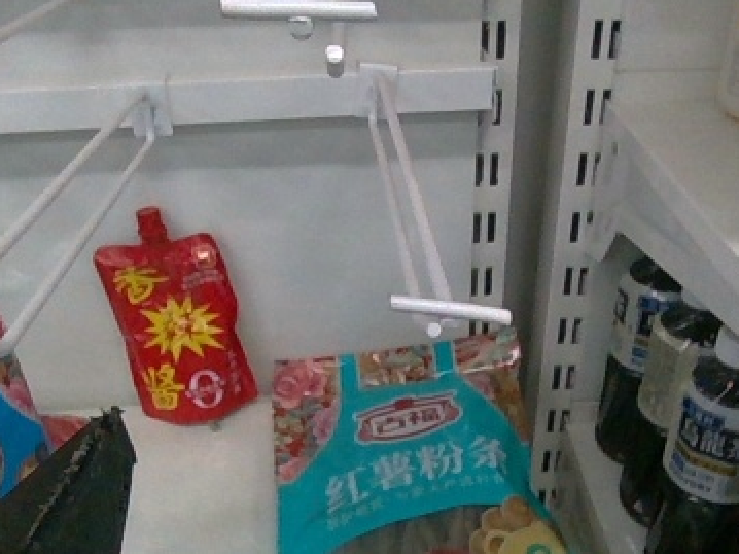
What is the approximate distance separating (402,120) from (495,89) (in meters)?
0.068

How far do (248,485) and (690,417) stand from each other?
0.308m

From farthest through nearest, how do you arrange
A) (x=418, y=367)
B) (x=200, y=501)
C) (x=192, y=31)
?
(x=418, y=367), (x=200, y=501), (x=192, y=31)

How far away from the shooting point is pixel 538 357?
709mm

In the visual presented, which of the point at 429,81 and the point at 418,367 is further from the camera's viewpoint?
the point at 418,367

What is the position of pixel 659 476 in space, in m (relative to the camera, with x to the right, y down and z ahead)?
(0.208, 0.144, 0.587)

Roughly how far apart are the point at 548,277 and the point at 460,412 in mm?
145

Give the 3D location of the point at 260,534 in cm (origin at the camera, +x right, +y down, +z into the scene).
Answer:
(-7.3, 17.4, 56.0)

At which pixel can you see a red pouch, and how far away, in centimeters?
(171, 340), 63.2 centimeters

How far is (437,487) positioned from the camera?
1.726 ft

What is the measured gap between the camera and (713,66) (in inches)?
22.56

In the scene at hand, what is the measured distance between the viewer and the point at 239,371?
655 millimetres

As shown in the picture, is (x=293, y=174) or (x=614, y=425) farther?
(x=614, y=425)

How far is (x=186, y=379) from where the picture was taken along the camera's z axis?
0.641 meters

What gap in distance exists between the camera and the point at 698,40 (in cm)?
56.4

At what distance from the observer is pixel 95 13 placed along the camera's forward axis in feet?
1.693

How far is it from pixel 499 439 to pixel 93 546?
1.639 ft

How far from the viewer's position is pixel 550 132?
0.627 metres
